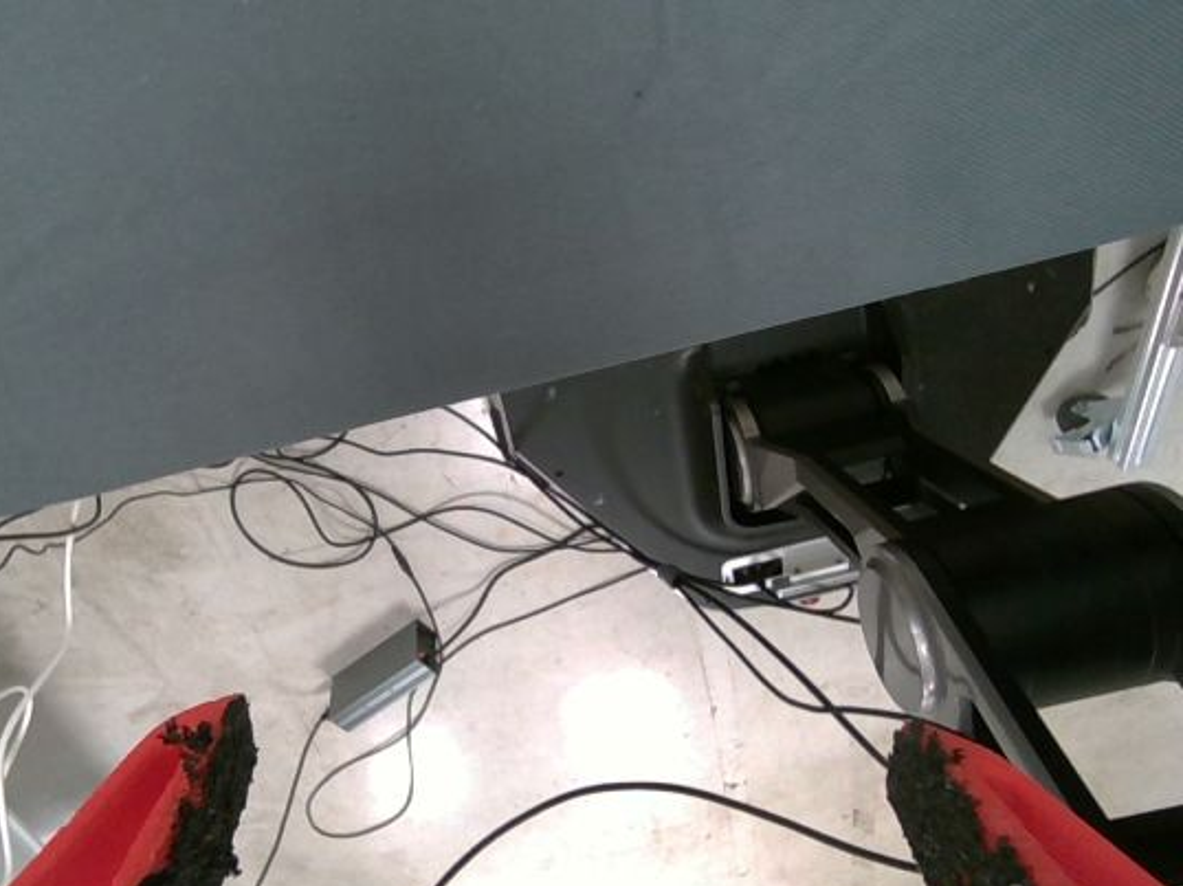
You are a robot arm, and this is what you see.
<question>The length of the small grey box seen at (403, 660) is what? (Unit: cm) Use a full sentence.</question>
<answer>The length of the small grey box seen at (403, 660) is about 23.9cm.</answer>
